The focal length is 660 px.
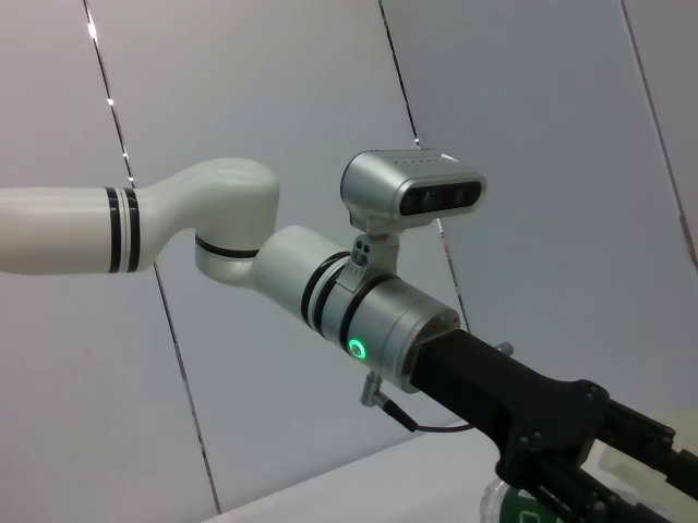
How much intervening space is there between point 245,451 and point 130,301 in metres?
0.23

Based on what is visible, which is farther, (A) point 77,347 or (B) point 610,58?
(A) point 77,347

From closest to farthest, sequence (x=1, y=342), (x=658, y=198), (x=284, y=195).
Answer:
(x=658, y=198) < (x=1, y=342) < (x=284, y=195)

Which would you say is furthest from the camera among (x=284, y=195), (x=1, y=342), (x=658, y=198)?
(x=284, y=195)

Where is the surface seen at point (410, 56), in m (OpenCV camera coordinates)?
(0.076, -0.288, 0.921)

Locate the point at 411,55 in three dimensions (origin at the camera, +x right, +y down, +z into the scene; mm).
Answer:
(77, -289, 920)

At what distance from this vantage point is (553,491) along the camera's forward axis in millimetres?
336

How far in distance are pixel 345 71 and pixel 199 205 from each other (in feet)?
1.72

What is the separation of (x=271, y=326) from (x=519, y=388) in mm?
527

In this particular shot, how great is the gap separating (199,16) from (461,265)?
0.48m

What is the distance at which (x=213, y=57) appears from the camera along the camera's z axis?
0.87 meters

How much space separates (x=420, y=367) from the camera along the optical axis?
405 millimetres

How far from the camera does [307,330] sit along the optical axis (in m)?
0.87

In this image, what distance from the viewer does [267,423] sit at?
0.84 metres

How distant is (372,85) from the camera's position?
942mm

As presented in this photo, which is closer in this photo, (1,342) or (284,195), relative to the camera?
(1,342)

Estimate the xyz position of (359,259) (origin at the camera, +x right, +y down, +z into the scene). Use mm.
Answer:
(2, -2, 436)

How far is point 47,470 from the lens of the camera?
75.2cm

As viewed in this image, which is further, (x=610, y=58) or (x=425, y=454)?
(x=425, y=454)

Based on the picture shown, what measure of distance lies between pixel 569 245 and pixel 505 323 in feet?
0.58

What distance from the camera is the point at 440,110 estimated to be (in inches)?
35.05

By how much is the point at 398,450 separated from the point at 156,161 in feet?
1.58

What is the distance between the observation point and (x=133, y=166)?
2.690 feet
